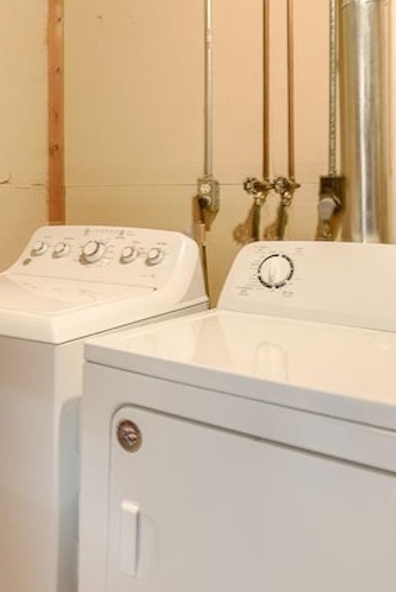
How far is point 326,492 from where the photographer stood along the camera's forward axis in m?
0.86

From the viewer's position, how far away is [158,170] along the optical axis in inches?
80.7

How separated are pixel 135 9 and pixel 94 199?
2.26 ft

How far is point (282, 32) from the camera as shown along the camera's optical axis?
1.80 m

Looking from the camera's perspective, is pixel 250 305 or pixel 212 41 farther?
pixel 212 41

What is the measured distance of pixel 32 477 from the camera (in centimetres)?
118

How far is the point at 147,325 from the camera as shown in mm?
1382

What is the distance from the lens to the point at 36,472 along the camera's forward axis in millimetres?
1172

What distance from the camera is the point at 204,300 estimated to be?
1.65 meters

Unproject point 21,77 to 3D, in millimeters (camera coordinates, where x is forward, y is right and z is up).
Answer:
(2072, -640, 794)

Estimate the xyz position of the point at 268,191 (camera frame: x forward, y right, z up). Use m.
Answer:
(1.83, 0.21, 0.33)

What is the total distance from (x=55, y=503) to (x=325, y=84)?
53.1 inches

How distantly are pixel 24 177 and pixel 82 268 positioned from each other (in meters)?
0.62

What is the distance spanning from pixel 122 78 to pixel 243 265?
38.5 inches

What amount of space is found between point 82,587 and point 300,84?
1444 mm

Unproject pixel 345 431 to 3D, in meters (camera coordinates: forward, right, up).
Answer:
(0.83, 0.19, -0.18)

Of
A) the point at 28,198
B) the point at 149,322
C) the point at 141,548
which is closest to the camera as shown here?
the point at 141,548

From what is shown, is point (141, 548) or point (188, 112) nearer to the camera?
point (141, 548)

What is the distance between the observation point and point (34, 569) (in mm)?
1200

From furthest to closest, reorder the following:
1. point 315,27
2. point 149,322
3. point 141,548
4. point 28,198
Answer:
point 28,198
point 315,27
point 149,322
point 141,548

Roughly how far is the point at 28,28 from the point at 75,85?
26 cm

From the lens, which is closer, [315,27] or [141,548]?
[141,548]

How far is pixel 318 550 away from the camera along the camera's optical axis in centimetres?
87
